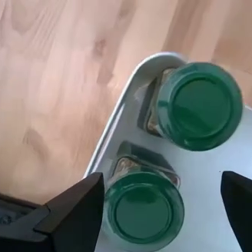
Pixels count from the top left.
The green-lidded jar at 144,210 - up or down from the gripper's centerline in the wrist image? down
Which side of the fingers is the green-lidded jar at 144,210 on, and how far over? 6 millimetres to the left
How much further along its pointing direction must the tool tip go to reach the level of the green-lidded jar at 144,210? around 12 millimetres
